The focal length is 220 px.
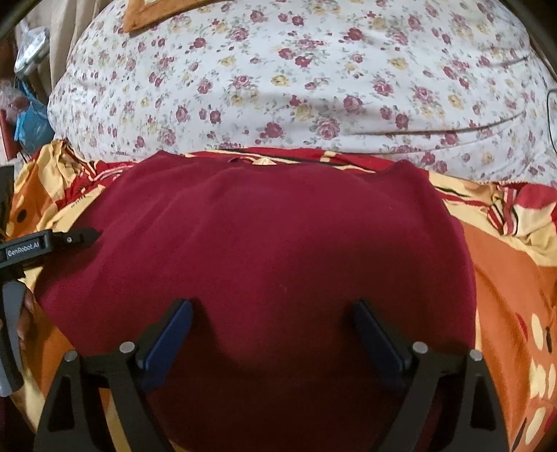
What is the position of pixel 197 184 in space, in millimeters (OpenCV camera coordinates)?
(-78, -40, 201)

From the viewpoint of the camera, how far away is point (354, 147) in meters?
0.28

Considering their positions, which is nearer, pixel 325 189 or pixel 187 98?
pixel 325 189

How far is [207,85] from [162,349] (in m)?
0.35

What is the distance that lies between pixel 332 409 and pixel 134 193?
24.5 centimetres

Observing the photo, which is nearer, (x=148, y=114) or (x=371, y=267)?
(x=371, y=267)

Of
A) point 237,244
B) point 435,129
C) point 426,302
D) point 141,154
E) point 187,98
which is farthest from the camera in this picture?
point 141,154

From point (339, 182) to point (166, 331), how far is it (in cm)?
15.9

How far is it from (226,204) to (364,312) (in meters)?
0.12

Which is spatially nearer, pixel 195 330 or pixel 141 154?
pixel 195 330

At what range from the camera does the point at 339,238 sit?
0.13 meters

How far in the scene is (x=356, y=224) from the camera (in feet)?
0.45

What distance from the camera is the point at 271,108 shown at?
0.903 feet

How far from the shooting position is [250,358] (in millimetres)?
92

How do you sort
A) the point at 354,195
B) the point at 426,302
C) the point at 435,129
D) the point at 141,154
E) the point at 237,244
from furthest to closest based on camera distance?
the point at 141,154
the point at 435,129
the point at 354,195
the point at 237,244
the point at 426,302

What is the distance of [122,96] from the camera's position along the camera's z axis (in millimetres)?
332

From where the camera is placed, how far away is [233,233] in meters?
0.14

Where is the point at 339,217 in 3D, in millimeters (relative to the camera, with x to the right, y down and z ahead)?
(41, -6, 144)

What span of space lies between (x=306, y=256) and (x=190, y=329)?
78 mm

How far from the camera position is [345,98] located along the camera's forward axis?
0.783ft

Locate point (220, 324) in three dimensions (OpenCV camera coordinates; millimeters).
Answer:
(-30, 51, 105)

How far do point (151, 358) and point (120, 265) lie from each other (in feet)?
0.35

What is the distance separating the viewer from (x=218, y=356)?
9.3cm
